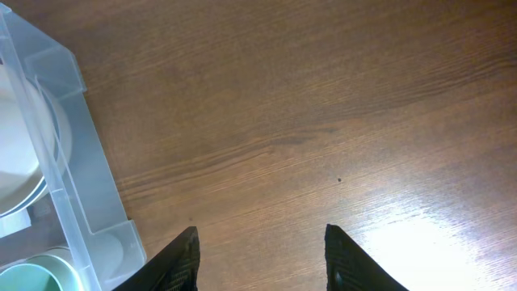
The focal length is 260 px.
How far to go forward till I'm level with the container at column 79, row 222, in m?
Looks like 0.135 m.

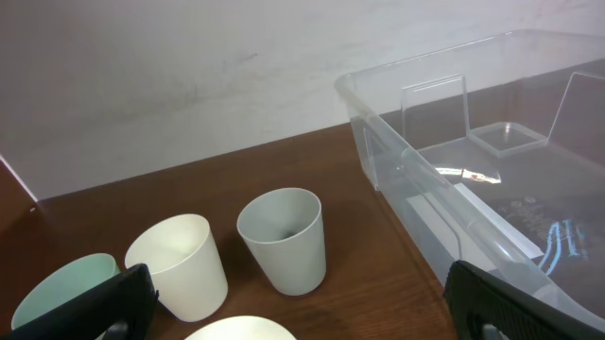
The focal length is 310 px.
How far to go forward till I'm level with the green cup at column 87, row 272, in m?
Looks like 0.143 m.

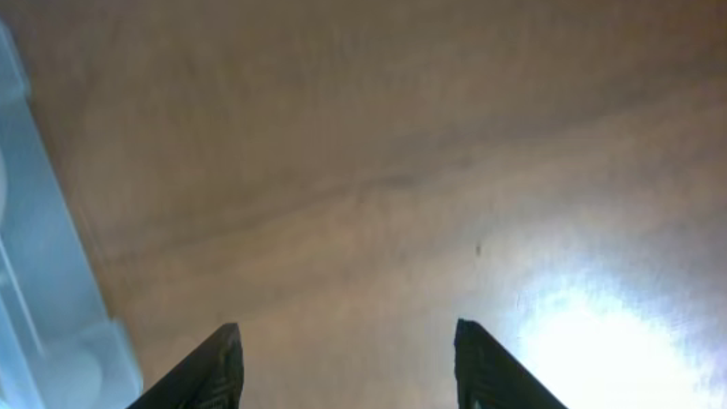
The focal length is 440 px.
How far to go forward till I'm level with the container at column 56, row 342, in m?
Looks like 0.158 m.

